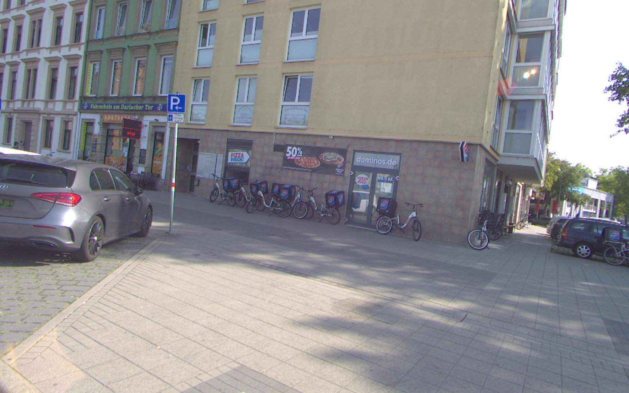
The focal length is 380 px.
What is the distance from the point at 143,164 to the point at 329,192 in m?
12.6

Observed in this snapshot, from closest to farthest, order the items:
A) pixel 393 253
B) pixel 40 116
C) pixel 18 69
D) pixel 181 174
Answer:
1. pixel 393 253
2. pixel 181 174
3. pixel 40 116
4. pixel 18 69

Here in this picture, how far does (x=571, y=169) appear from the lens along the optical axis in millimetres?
58613

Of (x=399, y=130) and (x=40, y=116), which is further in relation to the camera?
(x=40, y=116)

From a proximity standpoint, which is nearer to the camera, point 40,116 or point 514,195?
point 514,195

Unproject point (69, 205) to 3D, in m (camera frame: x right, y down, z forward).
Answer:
(-3.24, 0.12, 5.25)

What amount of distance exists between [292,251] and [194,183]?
570 inches

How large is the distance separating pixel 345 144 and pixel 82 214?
34.4ft

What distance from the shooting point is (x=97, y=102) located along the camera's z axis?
24.3 meters

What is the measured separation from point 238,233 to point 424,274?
5044 millimetres

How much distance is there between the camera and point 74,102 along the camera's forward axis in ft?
84.3

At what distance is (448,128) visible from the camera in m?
12.5

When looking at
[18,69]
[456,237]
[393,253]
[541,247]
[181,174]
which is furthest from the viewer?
[18,69]

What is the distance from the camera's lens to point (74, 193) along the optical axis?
209 inches

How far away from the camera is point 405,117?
13.4m

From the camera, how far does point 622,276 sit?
974 centimetres

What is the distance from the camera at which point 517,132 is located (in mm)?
15499

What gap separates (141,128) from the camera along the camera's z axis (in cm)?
2149

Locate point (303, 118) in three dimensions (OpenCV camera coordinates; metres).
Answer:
(-0.43, -3.13, 15.91)

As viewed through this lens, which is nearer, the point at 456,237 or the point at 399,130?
the point at 456,237

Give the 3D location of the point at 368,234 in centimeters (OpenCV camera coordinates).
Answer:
(185, 123, 1285)

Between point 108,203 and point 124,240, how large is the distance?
1.78 meters

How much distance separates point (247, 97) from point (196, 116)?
11.0ft
